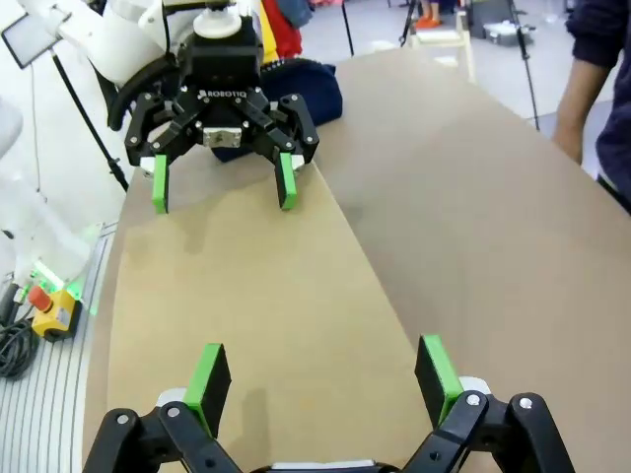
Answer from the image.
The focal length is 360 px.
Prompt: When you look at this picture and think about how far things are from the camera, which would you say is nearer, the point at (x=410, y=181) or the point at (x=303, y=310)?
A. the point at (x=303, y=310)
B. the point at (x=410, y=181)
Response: A. the point at (x=303, y=310)

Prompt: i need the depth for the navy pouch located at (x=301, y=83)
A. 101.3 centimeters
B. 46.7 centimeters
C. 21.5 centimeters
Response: B. 46.7 centimeters

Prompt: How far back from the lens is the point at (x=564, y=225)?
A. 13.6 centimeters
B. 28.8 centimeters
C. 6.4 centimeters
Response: B. 28.8 centimeters

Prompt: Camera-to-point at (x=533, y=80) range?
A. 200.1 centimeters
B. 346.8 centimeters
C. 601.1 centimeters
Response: A. 200.1 centimeters

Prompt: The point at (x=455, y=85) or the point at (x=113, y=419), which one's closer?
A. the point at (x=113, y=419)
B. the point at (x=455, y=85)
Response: A. the point at (x=113, y=419)

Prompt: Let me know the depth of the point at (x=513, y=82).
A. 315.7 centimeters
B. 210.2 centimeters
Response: B. 210.2 centimeters

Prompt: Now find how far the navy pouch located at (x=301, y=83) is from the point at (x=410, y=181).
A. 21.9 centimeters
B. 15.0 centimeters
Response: A. 21.9 centimeters

